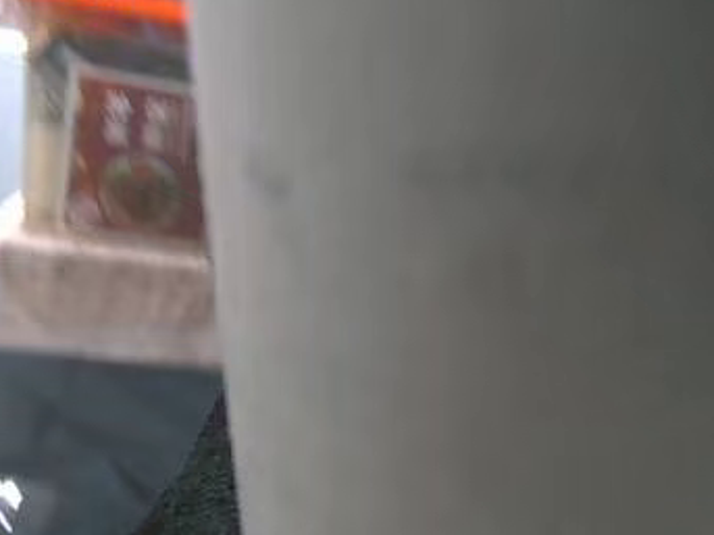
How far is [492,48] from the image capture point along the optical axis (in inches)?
1.73

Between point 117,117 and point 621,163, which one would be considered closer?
point 621,163

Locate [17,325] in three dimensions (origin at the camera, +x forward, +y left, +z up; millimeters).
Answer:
(876, 347, -60)

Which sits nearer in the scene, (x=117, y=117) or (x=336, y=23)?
(x=336, y=23)

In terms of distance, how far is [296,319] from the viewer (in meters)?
0.055

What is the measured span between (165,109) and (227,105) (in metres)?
0.867

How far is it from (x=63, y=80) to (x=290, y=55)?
2.955ft

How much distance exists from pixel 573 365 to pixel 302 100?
0.022 m

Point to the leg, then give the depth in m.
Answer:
(565,292), 0.046 m

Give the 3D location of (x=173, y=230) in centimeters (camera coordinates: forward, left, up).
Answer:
(91.4, 19.6, 4.0)

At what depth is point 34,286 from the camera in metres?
0.872

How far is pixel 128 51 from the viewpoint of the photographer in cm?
87.3

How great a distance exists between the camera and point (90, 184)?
89.8cm

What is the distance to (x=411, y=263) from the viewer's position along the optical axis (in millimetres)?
49

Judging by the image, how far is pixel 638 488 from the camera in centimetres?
5.0

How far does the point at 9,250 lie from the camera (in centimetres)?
86.2

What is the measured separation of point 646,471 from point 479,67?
2.6 cm
